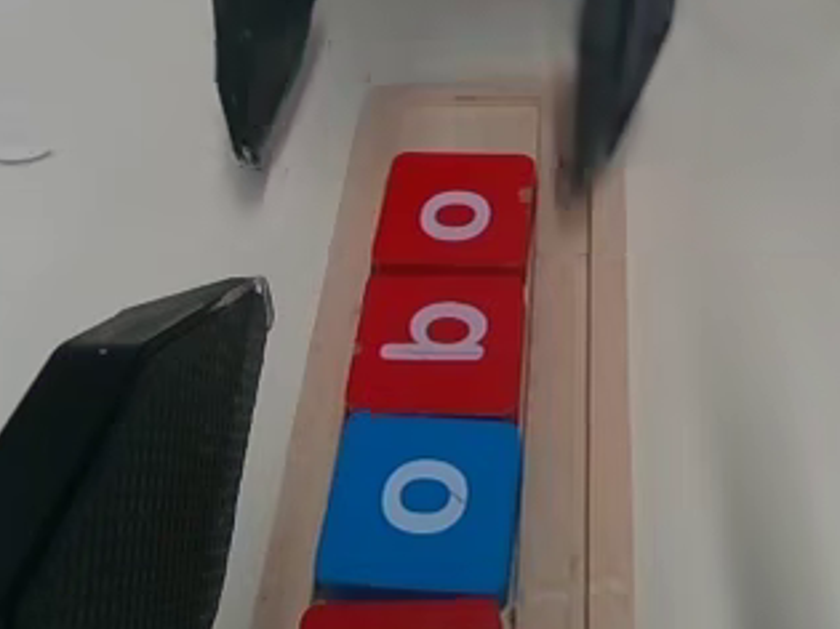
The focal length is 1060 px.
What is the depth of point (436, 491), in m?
0.159
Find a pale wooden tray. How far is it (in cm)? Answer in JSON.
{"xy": [574, 609], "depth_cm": 16.5}
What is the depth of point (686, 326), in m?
0.203
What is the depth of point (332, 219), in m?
0.220
